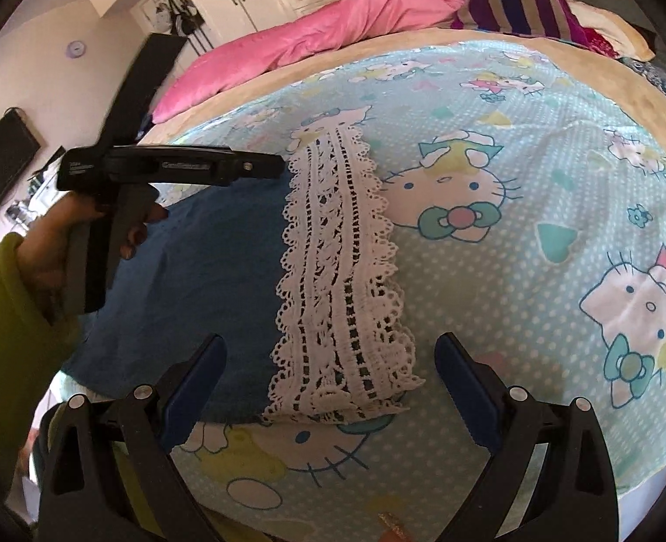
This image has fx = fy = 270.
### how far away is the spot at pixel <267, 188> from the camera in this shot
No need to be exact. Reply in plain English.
Looks like 214 mm.

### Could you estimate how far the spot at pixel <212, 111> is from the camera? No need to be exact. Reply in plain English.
Roughly 608 mm.

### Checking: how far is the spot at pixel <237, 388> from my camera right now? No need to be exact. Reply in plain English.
125 mm from the camera.

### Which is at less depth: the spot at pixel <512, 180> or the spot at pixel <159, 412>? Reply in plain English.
The spot at pixel <159, 412>, it seems.

